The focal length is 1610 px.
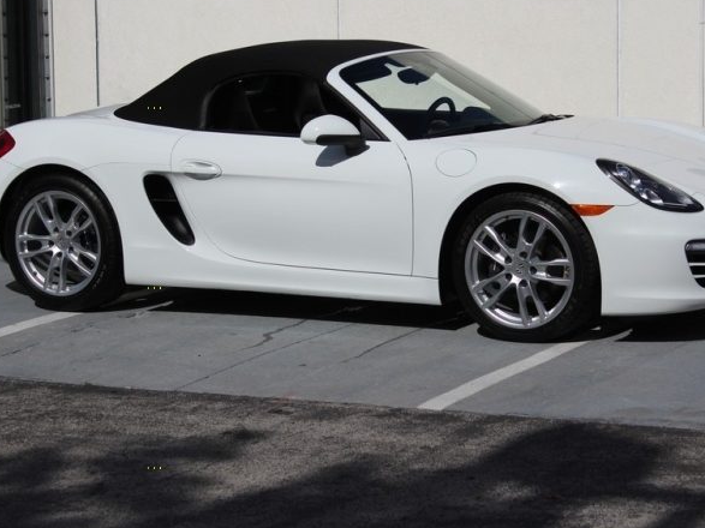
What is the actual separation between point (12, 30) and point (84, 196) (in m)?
6.76

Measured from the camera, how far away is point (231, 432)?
6.00 metres

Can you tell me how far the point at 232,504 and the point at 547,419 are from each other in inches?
57.7

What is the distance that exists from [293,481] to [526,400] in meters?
1.35

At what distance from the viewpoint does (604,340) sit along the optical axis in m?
7.30

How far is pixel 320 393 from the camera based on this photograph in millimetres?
6585

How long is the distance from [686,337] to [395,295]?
1.34 m

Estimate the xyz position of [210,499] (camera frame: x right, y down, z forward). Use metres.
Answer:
(-0.45, 0.75, 5.17)

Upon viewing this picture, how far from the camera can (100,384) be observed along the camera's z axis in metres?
6.86

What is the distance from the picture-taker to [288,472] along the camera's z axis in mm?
5453

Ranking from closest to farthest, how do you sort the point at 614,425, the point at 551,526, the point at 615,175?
1. the point at 551,526
2. the point at 614,425
3. the point at 615,175

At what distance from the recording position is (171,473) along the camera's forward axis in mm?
5494

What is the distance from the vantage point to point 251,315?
8.16 metres

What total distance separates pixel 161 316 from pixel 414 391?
2079mm

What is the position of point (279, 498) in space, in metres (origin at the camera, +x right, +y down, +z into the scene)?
(-0.23, 0.75, 5.15)

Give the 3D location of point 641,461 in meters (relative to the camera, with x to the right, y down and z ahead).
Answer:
(0.98, 0.67, 5.45)

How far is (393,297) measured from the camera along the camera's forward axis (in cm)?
746

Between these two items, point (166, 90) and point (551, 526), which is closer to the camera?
point (551, 526)

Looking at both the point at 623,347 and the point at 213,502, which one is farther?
the point at 623,347

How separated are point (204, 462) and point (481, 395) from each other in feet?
4.39

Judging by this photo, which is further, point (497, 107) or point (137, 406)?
point (497, 107)

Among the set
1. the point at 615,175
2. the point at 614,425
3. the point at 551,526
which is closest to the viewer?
the point at 551,526

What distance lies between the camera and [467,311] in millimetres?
7345
